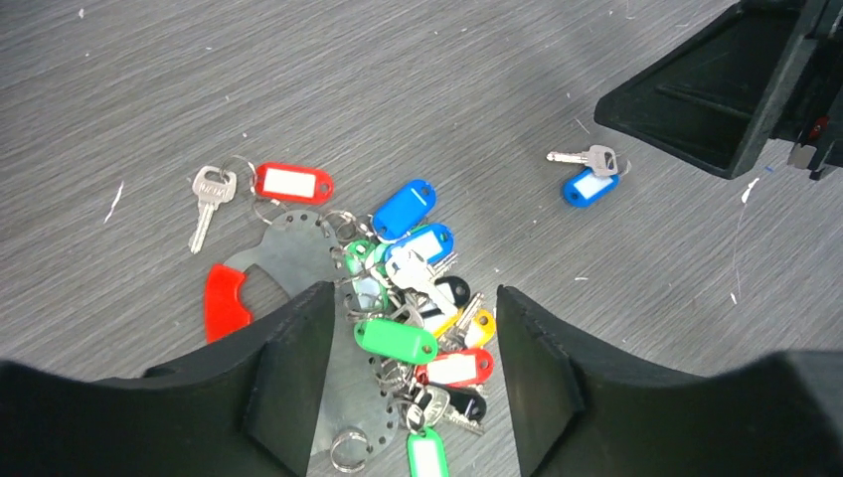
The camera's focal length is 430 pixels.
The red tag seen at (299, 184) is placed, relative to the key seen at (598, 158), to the left in this shot.
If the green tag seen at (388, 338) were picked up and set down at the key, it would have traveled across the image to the right.
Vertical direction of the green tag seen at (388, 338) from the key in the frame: down
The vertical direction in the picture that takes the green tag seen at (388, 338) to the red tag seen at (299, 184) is up.
